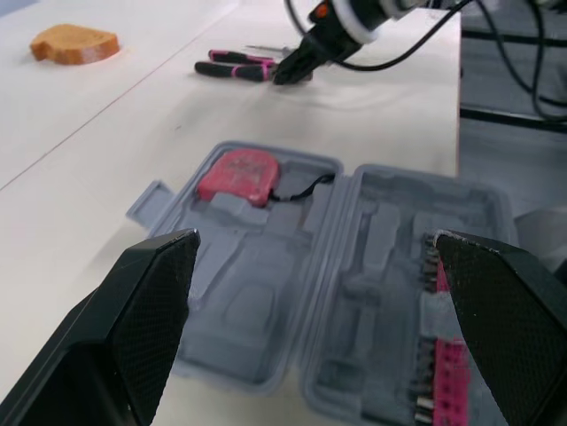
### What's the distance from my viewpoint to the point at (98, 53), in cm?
approx. 48.7 centimeters

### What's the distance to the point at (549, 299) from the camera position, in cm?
approx. 6.2 centimeters

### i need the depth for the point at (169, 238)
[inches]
approx. 3.4 inches

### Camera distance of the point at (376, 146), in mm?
approx. 344 millimeters

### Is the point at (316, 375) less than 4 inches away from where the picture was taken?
no

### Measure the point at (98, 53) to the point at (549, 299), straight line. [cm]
approx. 58.1 centimeters

